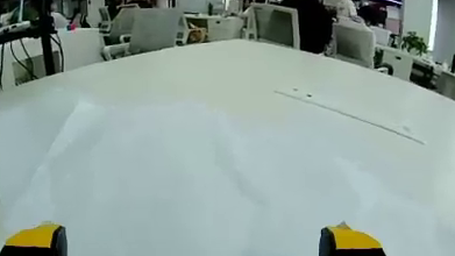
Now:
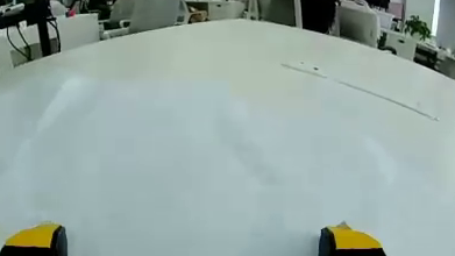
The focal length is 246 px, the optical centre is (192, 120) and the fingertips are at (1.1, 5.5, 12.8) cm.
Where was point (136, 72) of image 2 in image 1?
[140, 98]
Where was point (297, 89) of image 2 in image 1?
[288, 114]
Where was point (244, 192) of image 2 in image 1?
[239, 214]
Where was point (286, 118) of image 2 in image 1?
[278, 147]
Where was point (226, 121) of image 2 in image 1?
[221, 145]
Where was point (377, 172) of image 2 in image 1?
[361, 197]
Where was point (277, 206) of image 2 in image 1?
[265, 226]
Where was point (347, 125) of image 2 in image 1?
[334, 153]
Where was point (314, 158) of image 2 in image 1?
[302, 185]
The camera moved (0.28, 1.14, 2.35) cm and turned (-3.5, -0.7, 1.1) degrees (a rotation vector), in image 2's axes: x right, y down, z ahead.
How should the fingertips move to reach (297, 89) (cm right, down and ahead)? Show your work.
In image 1: (288, 114)
Lens distortion: small
Corrected for the turn = (288, 114) rotated by (3.5, 0.7, -1.1) degrees = (292, 97)
Parallax in y = 97 - 89 = 8 px, too small to triangulate
Depth by eye ≈ 29.3 cm
Right of the camera ≈ 13.4 cm
Down from the camera ≈ -4.1 cm
Offset = (right, down, depth) - fingertips = (13.4, -4.1, 29.3) - (1.1, 5.5, 12.8) = (12.3, -9.6, 16.5) cm
Would closing now pinch that exact spot? no
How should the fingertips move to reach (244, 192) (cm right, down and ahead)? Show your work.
In image 1: (239, 214)
Lens distortion: small
Corrected for the turn = (239, 214) rotated by (3.5, 0.7, -1.1) degrees = (243, 196)
Parallax in y = 196 - 192 = 4 px, too small to triangulate
Depth by eye ≈ 14.5 cm
Right of the camera ≈ 3.2 cm
Down from the camera ≈ 4.5 cm
Offset = (right, down, depth) - fingertips = (3.2, 4.5, 14.5) - (1.1, 5.5, 12.8) = (2.1, -1.0, 1.7) cm
Would closing now pinch that exact spot? no
